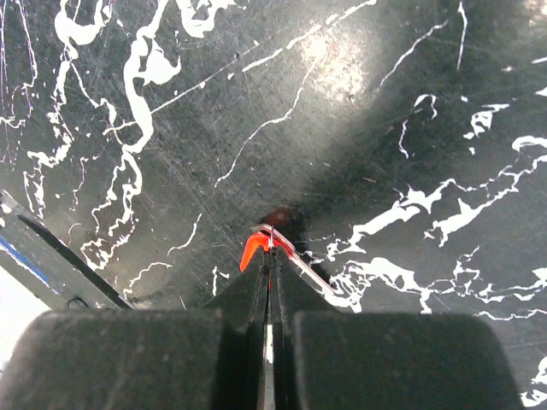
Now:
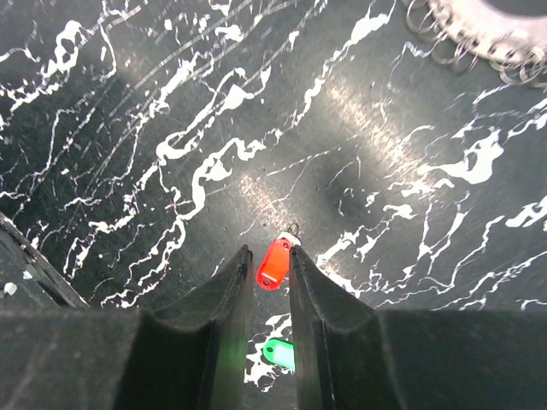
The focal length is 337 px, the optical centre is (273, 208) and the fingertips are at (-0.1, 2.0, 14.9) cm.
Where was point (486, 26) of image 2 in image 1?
out of view
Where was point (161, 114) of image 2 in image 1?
out of view
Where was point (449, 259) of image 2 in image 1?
out of view
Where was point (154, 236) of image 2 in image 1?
[104, 175]
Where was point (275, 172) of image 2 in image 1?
[261, 60]
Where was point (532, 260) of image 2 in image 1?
out of view
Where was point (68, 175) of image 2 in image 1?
out of view
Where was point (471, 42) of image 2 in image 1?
out of view
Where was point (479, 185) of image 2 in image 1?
out of view
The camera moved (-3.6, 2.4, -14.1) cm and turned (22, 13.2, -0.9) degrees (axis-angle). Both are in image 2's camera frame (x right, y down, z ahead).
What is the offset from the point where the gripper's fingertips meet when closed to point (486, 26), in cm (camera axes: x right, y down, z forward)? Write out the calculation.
Match in image 1: out of view, so can't triangulate
Estimated depth ≈ 21.9 cm
Right of the camera ≈ 14.1 cm
Down from the camera ≈ -12.1 cm
From the fingertips = (right, down, depth) - fingertips = (14.1, -12.1, 21.9) - (-0.1, 2.0, 14.9) = (14.2, -14.1, 7.0) cm
If I closed now, would that point be between the fingertips? no
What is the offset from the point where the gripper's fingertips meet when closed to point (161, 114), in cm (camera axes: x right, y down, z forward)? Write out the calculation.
Match in image 1: out of view, so can't triangulate
Estimated depth ≈ 28.4 cm
Right of the camera ≈ -9.6 cm
Down from the camera ≈ -8.0 cm
From the fingertips = (right, down, depth) - fingertips = (-9.6, -8.0, 28.4) - (-0.1, 2.0, 14.9) = (-9.5, -10.0, 13.5) cm
If I closed now, would that point be between the fingertips? no
